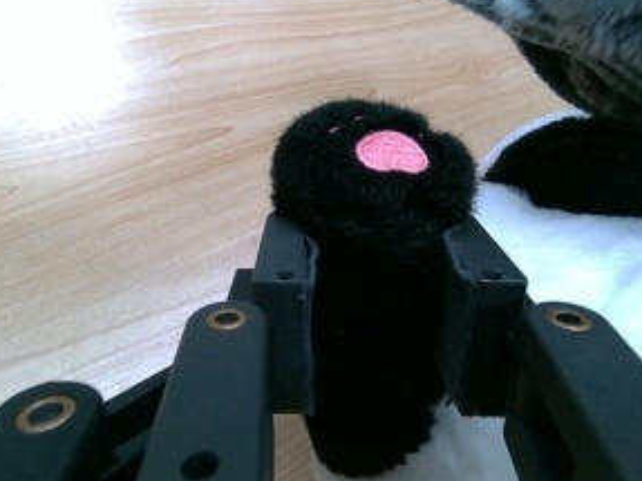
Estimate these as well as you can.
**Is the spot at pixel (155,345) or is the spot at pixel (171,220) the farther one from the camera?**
the spot at pixel (171,220)

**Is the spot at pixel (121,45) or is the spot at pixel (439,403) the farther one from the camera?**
the spot at pixel (121,45)

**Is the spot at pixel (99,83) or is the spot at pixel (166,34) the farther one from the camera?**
the spot at pixel (166,34)

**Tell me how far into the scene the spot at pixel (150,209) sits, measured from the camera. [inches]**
7.3 inches

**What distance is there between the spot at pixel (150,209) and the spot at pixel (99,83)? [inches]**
2.8 inches

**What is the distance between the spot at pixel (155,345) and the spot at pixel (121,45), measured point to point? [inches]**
6.0 inches

